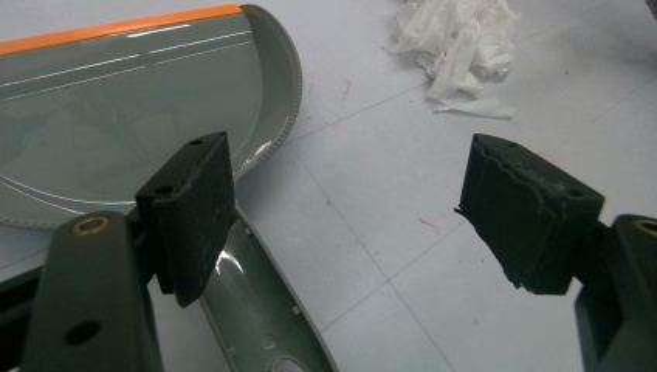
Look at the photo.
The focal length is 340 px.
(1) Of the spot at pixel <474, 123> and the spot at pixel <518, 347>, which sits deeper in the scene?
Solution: The spot at pixel <474, 123>
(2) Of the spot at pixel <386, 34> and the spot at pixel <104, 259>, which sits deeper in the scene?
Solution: The spot at pixel <386, 34>
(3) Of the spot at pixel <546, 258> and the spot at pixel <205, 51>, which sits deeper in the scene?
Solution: The spot at pixel <205, 51>
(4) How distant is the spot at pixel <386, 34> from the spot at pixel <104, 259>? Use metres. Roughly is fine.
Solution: About 0.25 meters
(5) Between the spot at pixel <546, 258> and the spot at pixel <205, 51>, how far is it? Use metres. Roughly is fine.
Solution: About 0.21 meters
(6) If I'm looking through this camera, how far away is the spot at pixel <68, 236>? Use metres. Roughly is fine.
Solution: About 0.07 meters
